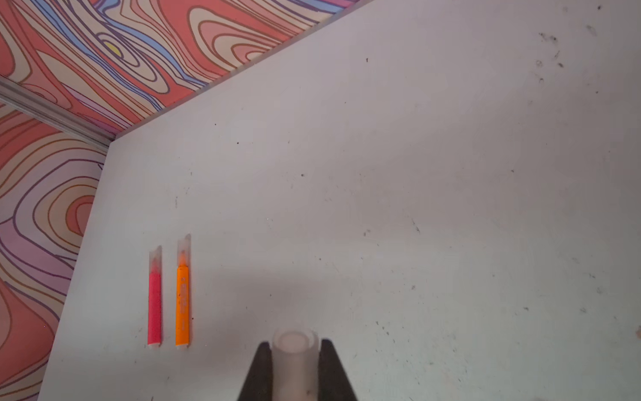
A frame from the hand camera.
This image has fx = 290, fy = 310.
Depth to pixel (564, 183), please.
23.9 centimetres.
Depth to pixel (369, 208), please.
30.4 centimetres.
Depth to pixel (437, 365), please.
23.8 centimetres.
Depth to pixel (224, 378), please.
31.7 centimetres.
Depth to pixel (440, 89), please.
30.9 centimetres.
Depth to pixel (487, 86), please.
28.9 centimetres.
